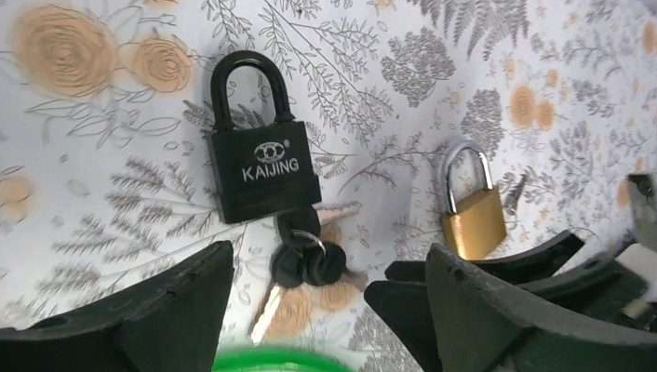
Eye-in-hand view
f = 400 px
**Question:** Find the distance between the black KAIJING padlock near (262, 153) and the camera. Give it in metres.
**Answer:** 0.209 metres.

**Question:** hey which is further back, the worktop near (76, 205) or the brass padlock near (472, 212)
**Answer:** The brass padlock.

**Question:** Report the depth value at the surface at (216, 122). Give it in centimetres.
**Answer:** 20.9 centimetres.

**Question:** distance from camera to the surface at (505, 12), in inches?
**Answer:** 13.7 inches.

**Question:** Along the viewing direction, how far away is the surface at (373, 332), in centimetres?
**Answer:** 29.8 centimetres.

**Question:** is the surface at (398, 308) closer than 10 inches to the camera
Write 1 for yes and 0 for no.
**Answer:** 1

